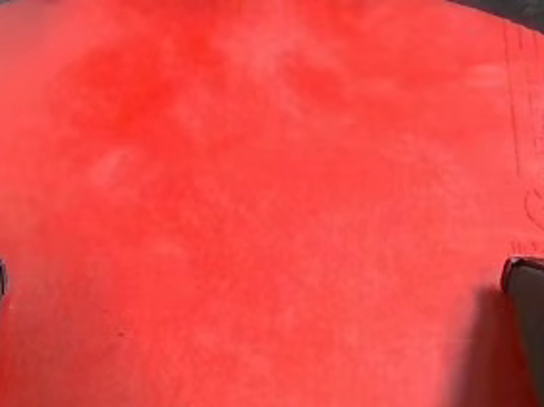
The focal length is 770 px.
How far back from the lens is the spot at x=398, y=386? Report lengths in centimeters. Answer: Somewhere near 10.3 cm.
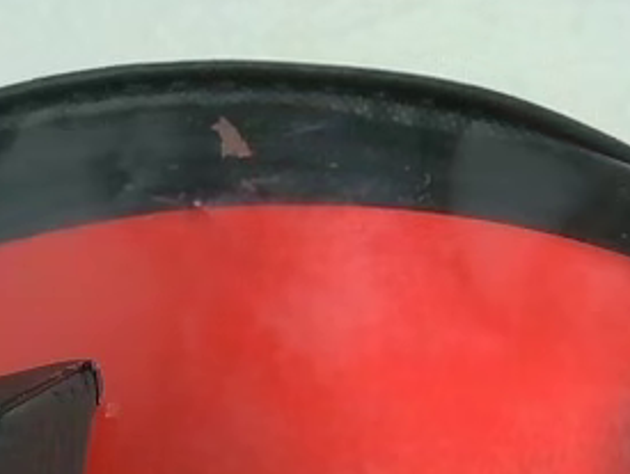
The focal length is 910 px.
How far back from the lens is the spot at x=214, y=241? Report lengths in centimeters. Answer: Somewhere near 12.3 cm.
